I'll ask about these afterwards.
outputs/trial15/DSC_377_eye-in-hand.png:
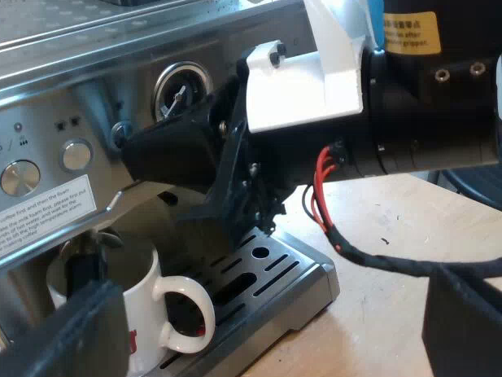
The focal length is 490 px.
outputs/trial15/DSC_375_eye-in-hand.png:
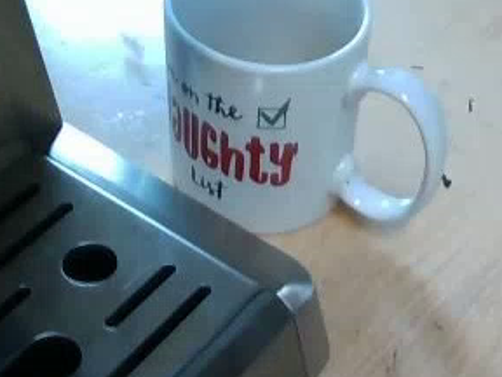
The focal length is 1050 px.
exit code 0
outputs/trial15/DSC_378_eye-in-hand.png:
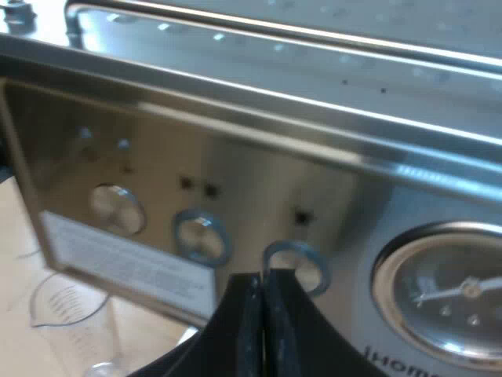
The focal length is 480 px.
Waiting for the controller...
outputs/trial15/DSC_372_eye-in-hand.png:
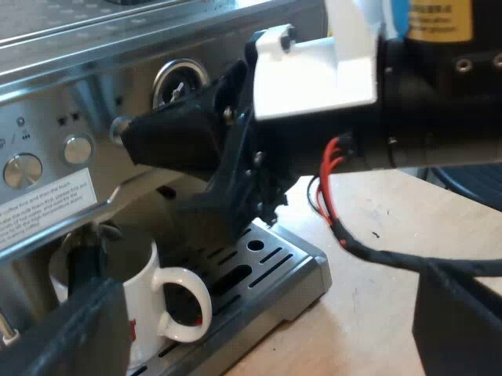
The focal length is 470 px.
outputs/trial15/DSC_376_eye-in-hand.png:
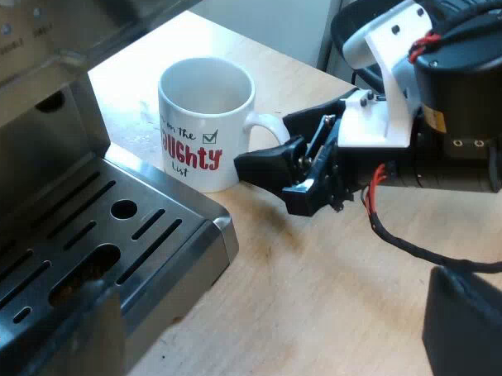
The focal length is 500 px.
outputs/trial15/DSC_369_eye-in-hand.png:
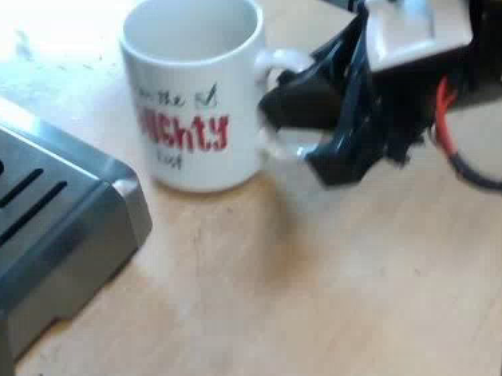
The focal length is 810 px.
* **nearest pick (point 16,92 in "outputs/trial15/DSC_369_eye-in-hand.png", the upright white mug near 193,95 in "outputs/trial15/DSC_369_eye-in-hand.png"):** The upright white mug near 193,95 in "outputs/trial15/DSC_369_eye-in-hand.png"
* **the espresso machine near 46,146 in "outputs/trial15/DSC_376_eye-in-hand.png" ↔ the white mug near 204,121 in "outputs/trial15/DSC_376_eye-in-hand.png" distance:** 11.6cm
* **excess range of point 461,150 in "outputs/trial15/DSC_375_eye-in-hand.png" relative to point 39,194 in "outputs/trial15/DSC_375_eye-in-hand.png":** 10.9cm
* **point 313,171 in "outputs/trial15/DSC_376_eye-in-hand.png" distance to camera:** 34.8cm
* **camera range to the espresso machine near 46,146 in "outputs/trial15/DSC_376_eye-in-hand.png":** 35.4cm
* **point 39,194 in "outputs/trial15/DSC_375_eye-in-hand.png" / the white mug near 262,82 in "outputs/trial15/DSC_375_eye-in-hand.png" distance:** 9.0cm
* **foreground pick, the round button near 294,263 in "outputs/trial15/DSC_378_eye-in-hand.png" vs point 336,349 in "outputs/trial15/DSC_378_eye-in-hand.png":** Point 336,349 in "outputs/trial15/DSC_378_eye-in-hand.png"
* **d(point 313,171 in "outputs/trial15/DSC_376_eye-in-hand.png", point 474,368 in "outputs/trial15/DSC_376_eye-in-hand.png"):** 25.6cm
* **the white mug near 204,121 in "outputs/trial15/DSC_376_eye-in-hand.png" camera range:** 39.3cm
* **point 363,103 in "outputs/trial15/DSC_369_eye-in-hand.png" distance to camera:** 36.9cm
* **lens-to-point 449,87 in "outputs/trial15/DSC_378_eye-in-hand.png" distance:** 11.4cm
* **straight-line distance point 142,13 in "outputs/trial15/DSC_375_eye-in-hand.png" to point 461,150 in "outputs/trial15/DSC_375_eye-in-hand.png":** 18.2cm
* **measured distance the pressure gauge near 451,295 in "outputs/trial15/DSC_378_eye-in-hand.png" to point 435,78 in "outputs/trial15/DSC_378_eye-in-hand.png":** 5.3cm
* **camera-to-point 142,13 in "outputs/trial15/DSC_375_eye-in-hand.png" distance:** 56.5cm
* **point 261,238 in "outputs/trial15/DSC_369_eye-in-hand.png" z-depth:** 48.3cm
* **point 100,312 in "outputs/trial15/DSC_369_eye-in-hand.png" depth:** 43.5cm
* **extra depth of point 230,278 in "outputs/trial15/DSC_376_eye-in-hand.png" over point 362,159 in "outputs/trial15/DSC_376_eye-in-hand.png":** 5.6cm
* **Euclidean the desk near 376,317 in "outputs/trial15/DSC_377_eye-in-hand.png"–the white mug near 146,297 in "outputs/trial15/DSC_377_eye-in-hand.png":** 26.7cm
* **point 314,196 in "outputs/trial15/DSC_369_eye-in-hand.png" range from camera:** 51.2cm
